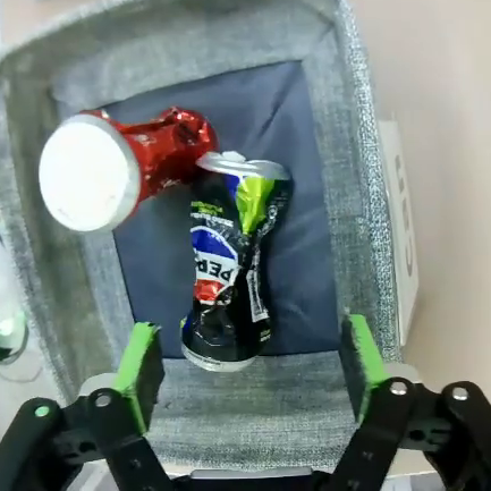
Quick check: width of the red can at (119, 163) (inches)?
Probably around 1.7 in.
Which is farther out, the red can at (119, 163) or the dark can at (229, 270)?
The dark can is more distant.
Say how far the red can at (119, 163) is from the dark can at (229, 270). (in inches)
My estimate is 4.1 in.
